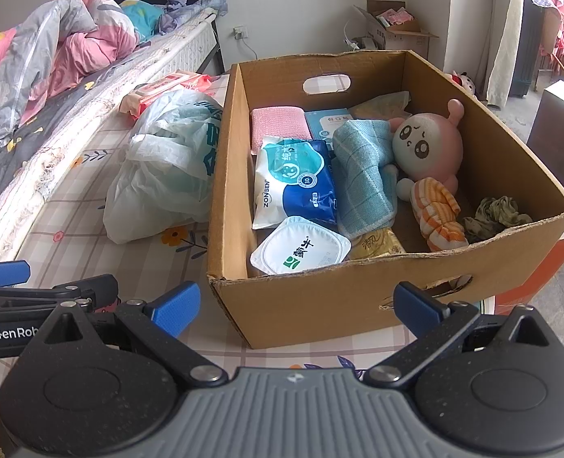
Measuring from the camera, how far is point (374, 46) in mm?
1571

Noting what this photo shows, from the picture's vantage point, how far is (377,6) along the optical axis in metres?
1.56

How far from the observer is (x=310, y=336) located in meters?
0.24

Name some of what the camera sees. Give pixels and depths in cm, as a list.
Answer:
- green scrunchie (494, 213): 25.1 cm
- wipes pack (295, 185): 32.3 cm
- pink plush doll (429, 148): 30.9 cm
- knotted plastic bag (165, 169): 29.9 cm
- orange striped soft toy (437, 213): 26.9 cm
- small carton (397, 33): 136.4 cm

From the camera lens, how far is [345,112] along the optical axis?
0.45m

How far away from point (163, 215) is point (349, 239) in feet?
0.68

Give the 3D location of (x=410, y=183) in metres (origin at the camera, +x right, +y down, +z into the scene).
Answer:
(0.149, -0.053, 0.328)

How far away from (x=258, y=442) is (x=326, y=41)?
2212mm

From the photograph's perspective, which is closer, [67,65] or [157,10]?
[67,65]

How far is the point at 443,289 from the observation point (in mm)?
217

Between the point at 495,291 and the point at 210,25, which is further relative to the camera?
the point at 210,25

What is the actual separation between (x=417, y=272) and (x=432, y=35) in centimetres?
175.4

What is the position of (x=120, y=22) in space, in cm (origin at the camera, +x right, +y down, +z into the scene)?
(-66.2, -80.9, 87.3)

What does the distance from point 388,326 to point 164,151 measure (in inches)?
10.96

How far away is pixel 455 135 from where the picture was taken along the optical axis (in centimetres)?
30.3

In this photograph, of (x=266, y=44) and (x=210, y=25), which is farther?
(x=266, y=44)

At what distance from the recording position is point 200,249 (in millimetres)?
338

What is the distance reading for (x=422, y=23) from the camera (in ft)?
4.60
